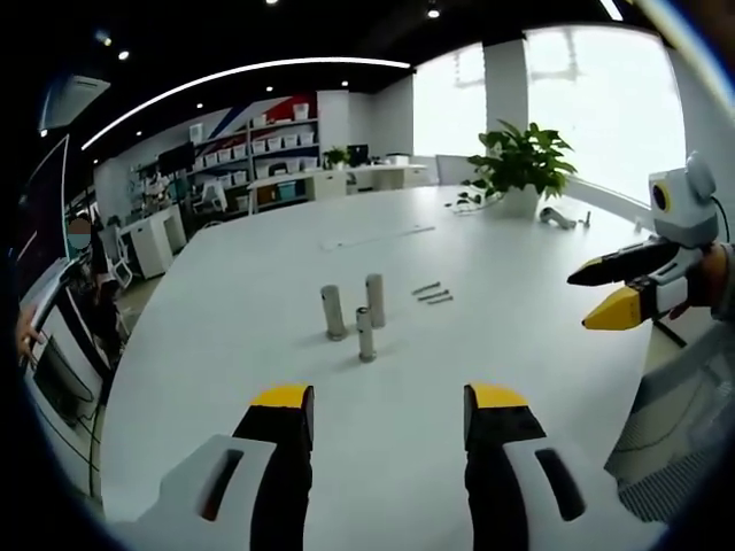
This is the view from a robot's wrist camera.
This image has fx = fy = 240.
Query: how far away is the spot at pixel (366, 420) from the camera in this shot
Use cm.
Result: 18.6
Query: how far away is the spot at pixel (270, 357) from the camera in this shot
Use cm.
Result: 25.0
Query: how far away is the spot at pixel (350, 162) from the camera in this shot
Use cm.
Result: 342.5
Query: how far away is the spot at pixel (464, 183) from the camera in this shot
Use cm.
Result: 84.6
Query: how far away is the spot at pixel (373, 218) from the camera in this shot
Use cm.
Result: 72.3
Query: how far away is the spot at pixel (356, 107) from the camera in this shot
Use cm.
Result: 469.2
